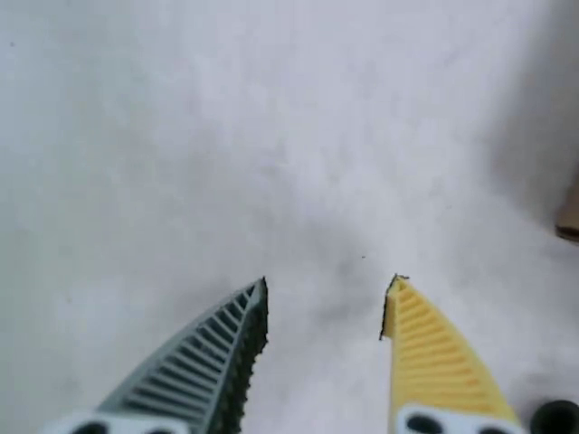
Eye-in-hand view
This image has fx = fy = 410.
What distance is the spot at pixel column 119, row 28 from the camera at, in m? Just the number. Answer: 0.137
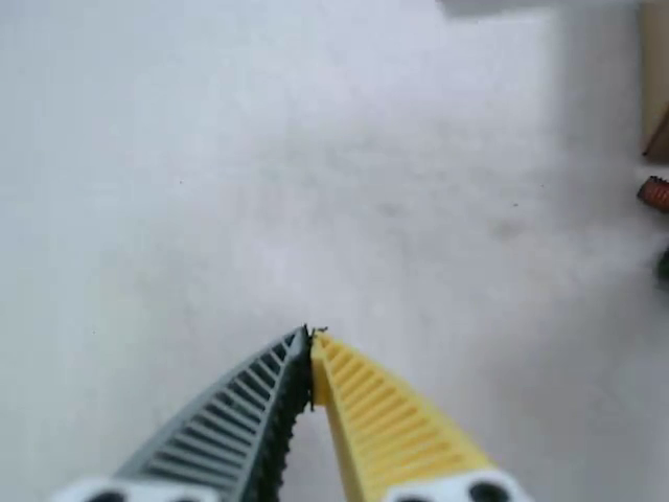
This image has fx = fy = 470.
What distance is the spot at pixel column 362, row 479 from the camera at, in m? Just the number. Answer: 0.084
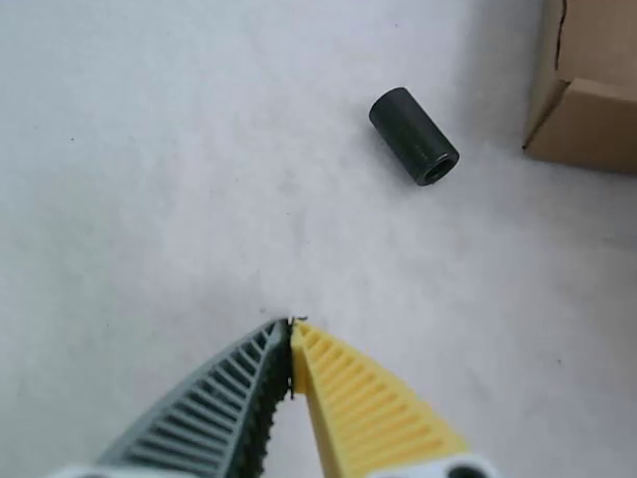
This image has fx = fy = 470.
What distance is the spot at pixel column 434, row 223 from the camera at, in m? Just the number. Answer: 0.175
